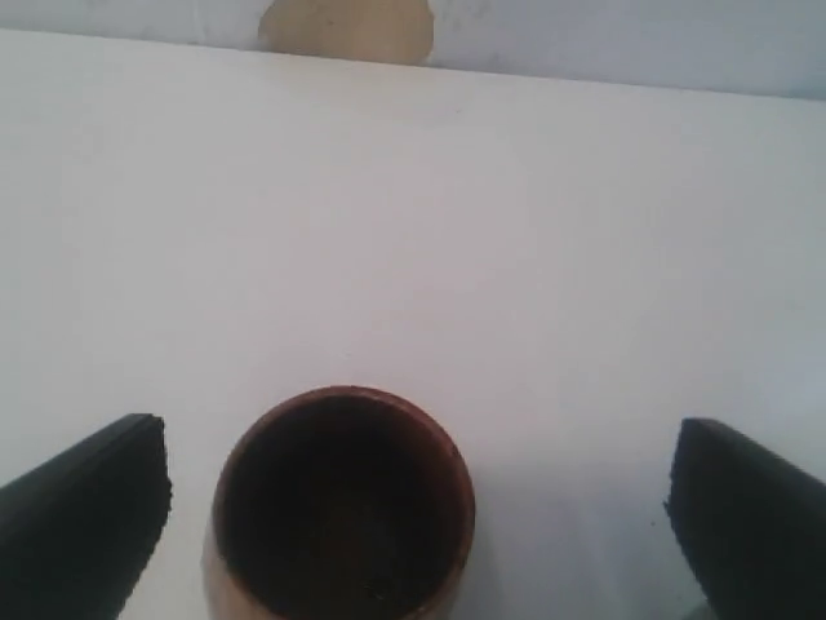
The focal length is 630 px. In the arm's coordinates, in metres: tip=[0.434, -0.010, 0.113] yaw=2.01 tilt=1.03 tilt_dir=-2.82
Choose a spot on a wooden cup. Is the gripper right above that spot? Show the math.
Wooden cup: pixel (341, 518)
Spot straight below the gripper: (343, 595)
Gap right in the picture ≈ -0.003 m
Gap up in the picture ≈ 0.025 m
Picture right, in the arm's axes = (cos(yaw), sin(yaw)) = (cos(2.01), sin(2.01)) = (-0.425, 0.905)
Picture up, in the arm's axes = (-sin(yaw), cos(yaw)) = (-0.905, -0.425)
Move = gap right × picture right + gap up × picture up = -0.003 × (-0.425, 0.905) + 0.025 × (-0.905, -0.425) = (-0.021, -0.013) m
Goal = tip + move = (0.434, -0.010) + (-0.021, -0.013) = (0.413, -0.023) m
Length of the move = √((-0.021)² + (-0.013)²) = 0.025 m
Lined up (within 0.02 m)? 0.025 ≥ 0.02, so no
